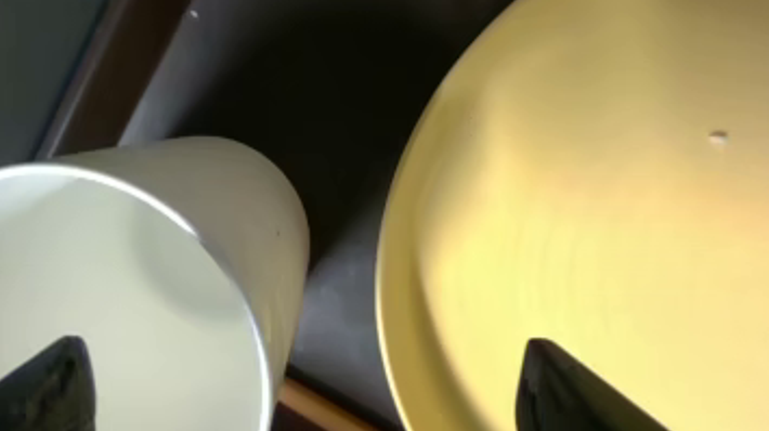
depth to the plate at x=696, y=187 ... 172 millimetres
the small white cup left-right relation to gripper ... left
tool tip to the small white cup along axis ... 93 millimetres
sideways alignment to the plate at x=696, y=187 ... 98 millimetres right
